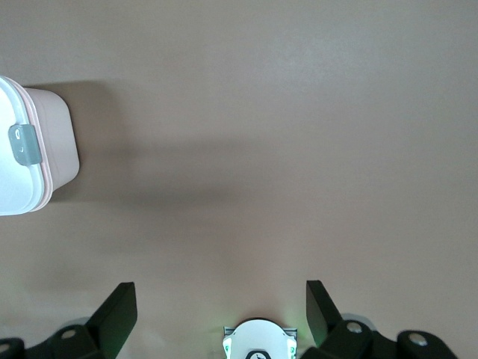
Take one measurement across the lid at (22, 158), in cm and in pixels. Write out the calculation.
Actual span ≈ 19.8 cm
Edges: (22, 99), (22, 212)
Span in pixels = 212 - 99 = 113 px
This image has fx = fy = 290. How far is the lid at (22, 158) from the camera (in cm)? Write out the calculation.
Distance = focal length * actual span / span in pixels = 290 * 19.8 / 113 = 50.8 cm
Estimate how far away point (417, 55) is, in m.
0.537
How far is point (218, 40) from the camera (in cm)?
55.2
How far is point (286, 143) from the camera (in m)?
0.599
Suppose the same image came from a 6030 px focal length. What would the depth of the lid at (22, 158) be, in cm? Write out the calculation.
Distance = focal length * actual span / span in pixels = 6030 * 19.8 / 113 = 1056.6 cm
